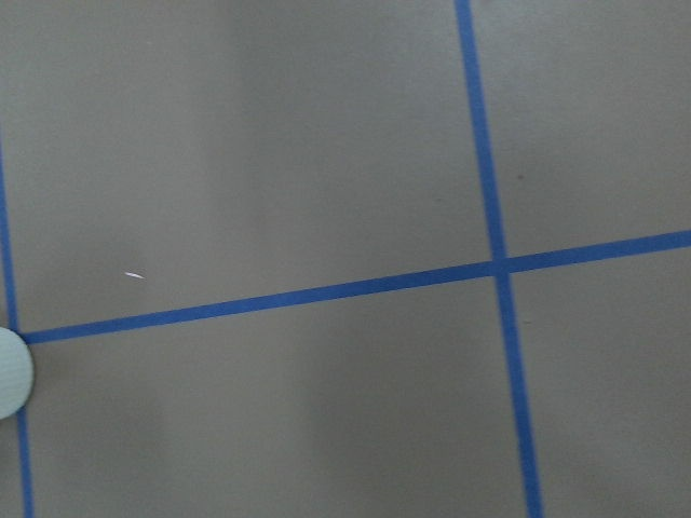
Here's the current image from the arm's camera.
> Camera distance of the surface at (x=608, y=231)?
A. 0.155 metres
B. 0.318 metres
B.
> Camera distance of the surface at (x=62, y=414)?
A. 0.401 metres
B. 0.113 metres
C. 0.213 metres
A.
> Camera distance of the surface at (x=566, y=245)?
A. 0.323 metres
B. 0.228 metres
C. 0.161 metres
A.
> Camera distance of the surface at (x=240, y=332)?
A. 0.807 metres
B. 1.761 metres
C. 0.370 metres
C.
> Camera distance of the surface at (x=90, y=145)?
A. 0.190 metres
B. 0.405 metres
B.
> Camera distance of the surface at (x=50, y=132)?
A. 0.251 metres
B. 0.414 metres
B.
